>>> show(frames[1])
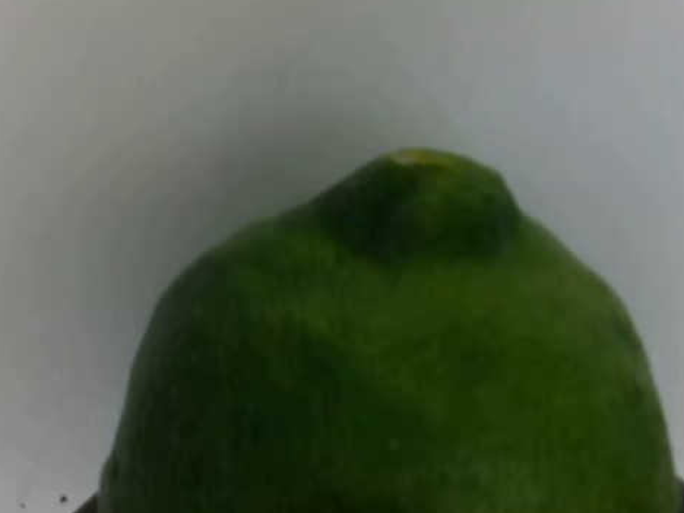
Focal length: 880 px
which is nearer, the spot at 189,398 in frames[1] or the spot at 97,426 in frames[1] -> That's the spot at 189,398 in frames[1].
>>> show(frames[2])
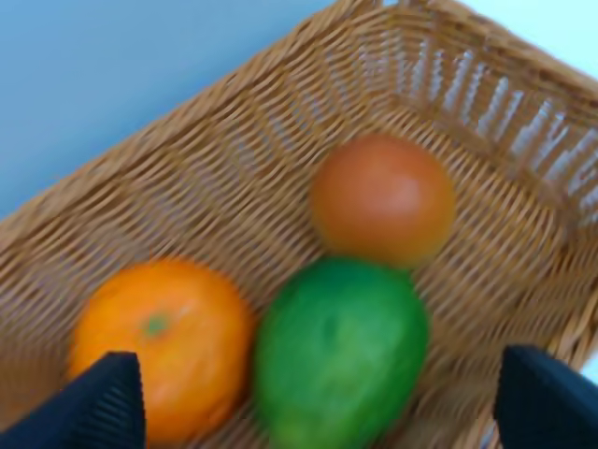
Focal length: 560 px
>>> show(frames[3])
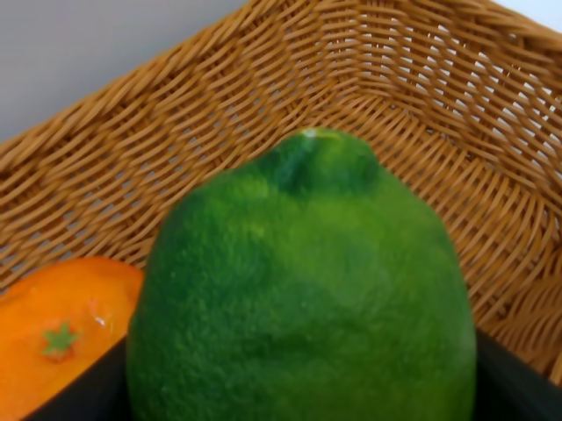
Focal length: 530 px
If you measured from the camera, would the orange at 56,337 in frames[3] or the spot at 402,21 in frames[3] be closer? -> The nearer one is the orange at 56,337 in frames[3].
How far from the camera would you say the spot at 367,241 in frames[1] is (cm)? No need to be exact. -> The spot at 367,241 in frames[1] sits about 8cm away.
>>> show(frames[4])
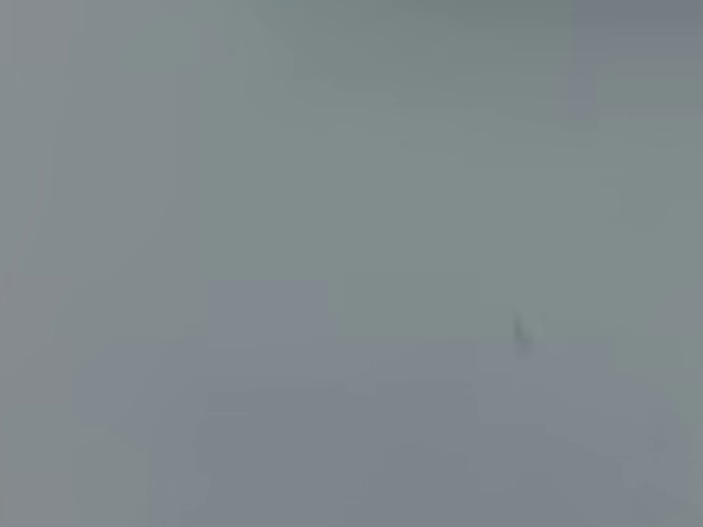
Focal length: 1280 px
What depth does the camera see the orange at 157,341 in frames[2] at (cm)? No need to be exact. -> Somewhere near 21cm.
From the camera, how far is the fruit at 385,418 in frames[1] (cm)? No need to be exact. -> I'd estimate 7cm.
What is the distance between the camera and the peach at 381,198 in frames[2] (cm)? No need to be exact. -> The peach at 381,198 in frames[2] sits about 25cm away.
